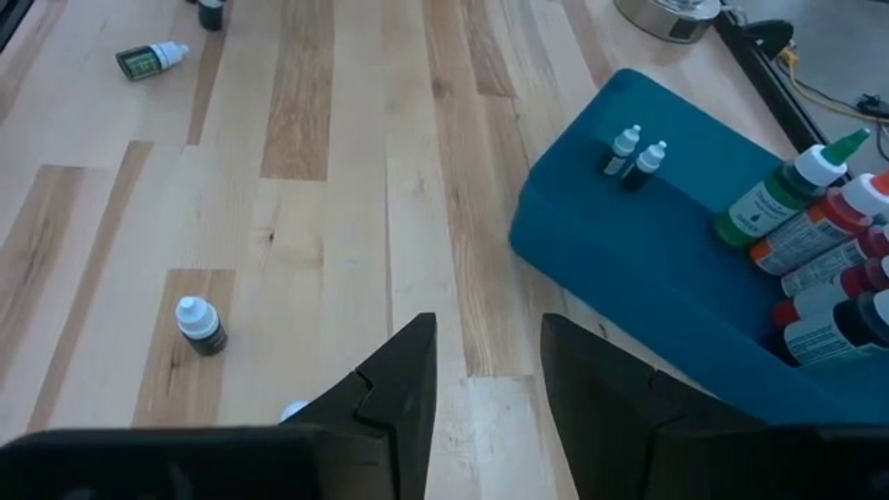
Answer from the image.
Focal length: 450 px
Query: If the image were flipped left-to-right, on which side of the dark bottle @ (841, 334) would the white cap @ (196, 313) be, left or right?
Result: Right.
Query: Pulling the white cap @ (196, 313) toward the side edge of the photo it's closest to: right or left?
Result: Left.
